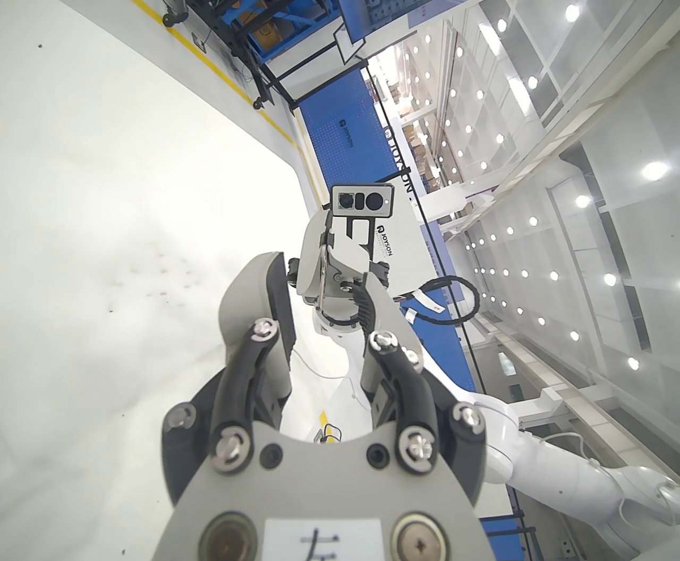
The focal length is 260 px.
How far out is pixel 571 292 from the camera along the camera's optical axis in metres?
4.319

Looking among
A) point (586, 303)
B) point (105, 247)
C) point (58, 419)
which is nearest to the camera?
point (58, 419)

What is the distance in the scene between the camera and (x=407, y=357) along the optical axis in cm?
8.4

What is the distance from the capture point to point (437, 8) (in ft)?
7.855

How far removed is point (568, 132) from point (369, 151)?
9.173ft

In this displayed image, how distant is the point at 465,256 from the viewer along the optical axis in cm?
624.1

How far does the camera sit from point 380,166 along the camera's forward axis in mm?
3022

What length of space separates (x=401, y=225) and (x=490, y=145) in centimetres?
355.3

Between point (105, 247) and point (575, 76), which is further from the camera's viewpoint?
point (575, 76)

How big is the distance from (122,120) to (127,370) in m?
0.259

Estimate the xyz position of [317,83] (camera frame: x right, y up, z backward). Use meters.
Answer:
(-0.157, 2.462, -3.079)

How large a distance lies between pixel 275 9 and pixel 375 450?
282.8 centimetres

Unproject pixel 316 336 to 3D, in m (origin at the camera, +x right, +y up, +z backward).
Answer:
(-0.028, -0.120, -0.554)

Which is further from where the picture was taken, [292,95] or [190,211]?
[292,95]

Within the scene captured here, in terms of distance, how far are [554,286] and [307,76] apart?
17.967 feet

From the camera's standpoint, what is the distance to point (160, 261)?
10.12 inches

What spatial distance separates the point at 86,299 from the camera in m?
0.189

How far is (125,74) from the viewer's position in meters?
0.271

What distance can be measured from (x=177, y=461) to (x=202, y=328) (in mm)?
247

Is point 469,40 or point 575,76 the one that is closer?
point 575,76

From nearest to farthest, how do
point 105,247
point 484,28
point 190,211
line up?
point 105,247, point 190,211, point 484,28

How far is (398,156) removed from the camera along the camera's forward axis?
299.8 centimetres

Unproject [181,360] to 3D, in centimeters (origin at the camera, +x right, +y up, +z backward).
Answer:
(-14.9, -8.1, -25.0)
